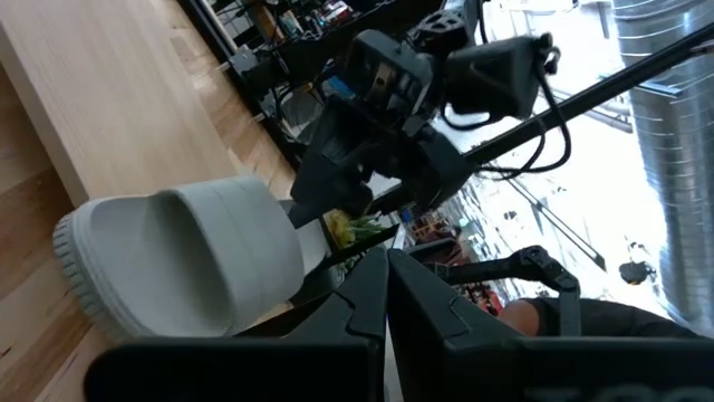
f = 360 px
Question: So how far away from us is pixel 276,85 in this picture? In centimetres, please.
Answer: approximately 69.5 cm

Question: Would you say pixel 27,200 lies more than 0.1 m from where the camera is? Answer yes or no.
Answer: yes

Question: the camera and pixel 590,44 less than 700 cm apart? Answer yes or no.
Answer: yes

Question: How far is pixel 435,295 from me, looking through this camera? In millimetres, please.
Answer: approximately 74 mm

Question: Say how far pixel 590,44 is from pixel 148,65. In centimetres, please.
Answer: approximately 416.4 cm

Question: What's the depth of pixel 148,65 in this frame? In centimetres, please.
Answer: approximately 32.8 cm

